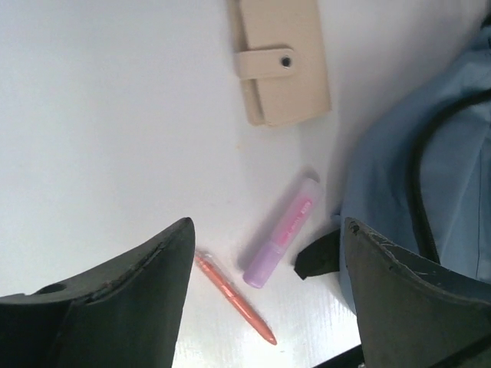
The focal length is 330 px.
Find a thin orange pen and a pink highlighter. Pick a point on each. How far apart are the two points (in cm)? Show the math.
Thin orange pen: at (205, 264), depth ≈ 29.9 cm
Pink highlighter: at (266, 260), depth ≈ 31.3 cm
Gap in the image plane ≈ 5.5 cm
Depth gap = 31.3 - 29.9 = 1.4 cm
Straight-line distance = √(gap in the image plane² + depth gap²) = √(5.5² + 1.4²) = 5.7 cm
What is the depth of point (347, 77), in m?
0.33
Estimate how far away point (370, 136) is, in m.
0.33
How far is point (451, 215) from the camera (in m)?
0.28
